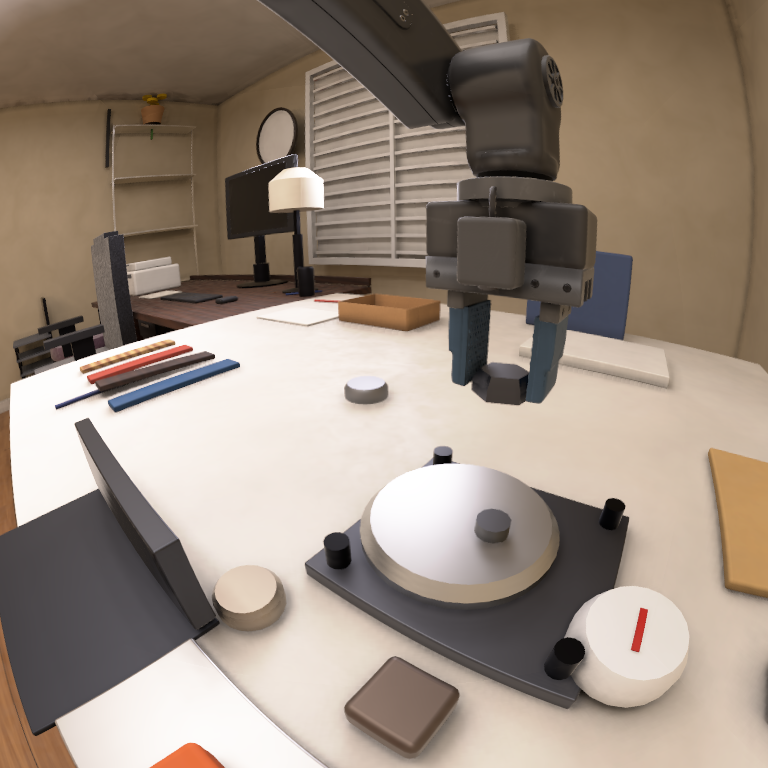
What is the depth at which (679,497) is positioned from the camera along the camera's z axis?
328mm

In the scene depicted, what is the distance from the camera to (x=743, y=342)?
51.26 inches

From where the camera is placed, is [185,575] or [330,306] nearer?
[185,575]

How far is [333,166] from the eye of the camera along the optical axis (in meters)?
2.448

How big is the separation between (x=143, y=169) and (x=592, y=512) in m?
4.180

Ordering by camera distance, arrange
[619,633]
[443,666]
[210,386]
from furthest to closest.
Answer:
[210,386]
[443,666]
[619,633]

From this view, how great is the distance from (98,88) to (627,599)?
415.8cm

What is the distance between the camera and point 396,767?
135 millimetres

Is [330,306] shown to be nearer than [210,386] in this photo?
No

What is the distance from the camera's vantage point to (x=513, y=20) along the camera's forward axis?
4.745 feet

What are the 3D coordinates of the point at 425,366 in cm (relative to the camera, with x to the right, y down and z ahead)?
(8.0, -3.4, 74.2)

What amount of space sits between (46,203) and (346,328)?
3.348m

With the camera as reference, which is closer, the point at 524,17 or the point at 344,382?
the point at 344,382

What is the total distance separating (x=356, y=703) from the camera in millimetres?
158

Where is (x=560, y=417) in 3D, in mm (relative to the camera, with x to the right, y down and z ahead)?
(260, 49, 525)

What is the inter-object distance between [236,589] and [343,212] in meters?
2.703

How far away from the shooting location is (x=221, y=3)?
1385mm

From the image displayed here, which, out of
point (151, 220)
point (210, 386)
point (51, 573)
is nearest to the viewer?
point (51, 573)

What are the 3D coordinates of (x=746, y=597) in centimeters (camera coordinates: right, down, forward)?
(31.1, 18.3, 18.7)

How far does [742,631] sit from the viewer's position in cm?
16.1

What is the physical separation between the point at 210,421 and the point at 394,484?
32.9cm

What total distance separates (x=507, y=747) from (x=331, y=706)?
0.107 meters

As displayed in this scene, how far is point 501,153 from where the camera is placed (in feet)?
0.575
